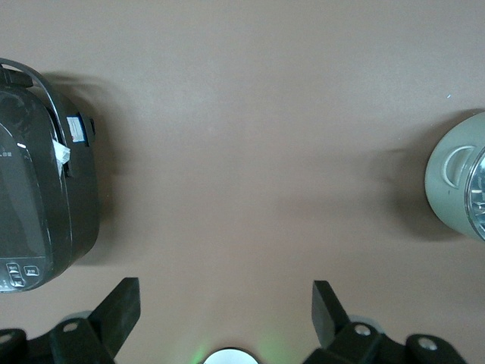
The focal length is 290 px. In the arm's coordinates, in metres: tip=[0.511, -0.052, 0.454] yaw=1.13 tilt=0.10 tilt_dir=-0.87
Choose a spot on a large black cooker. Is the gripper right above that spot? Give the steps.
Large black cooker: pixel (38, 174)
Where the gripper would land: (249, 176)
Offset right in the picture: about -0.322 m
Offset up in the picture: about 0.032 m
Picture right, in the arm's axes = (cos(yaw), sin(yaw)) = (cos(1.13), sin(1.13)) = (0.427, 0.904)
Picture up, in the arm's axes = (-sin(yaw), cos(yaw)) = (-0.904, 0.427)
Move = offset right * picture right + offset up * picture up = -0.322 * (0.427, 0.904) + 0.032 * (-0.904, 0.427) = (-0.166, -0.277) m
Goal = tip + move = (0.511, -0.052) + (-0.166, -0.277) = (0.345, -0.329) m
Length of the move = sqrt((-0.166)^2 + (-0.277)^2) = 0.323 m
Lined up (within 0.02 m)? 0.323 >= 0.02, so no
